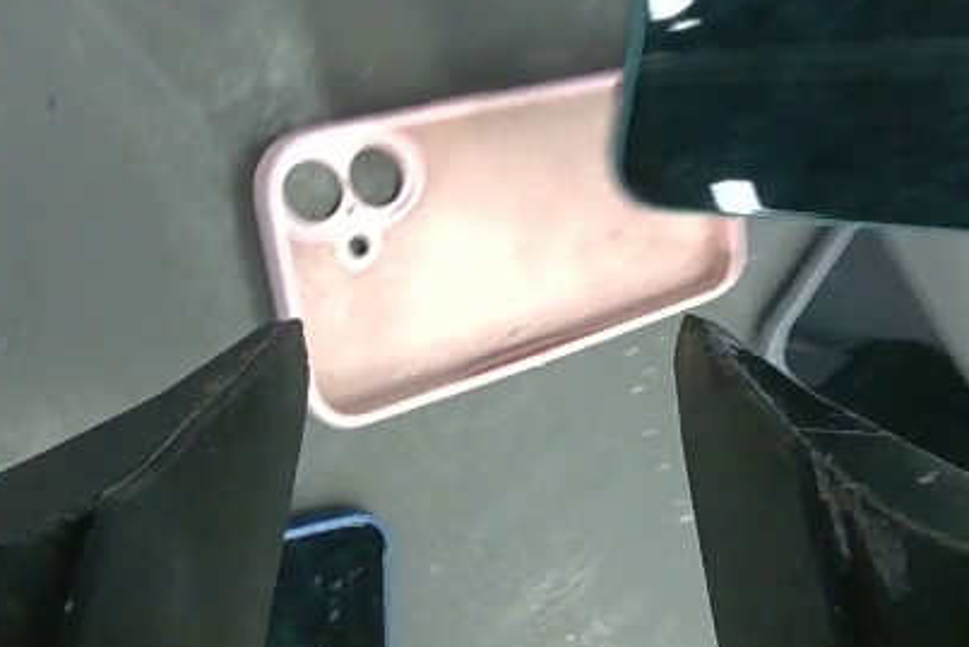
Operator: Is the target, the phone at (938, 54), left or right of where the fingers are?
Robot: right
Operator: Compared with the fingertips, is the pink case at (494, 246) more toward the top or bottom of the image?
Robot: top
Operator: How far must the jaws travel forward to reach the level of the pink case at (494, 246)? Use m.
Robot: 0.086m
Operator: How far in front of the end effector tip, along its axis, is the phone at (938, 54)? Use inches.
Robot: 2.4in
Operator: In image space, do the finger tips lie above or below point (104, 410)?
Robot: above
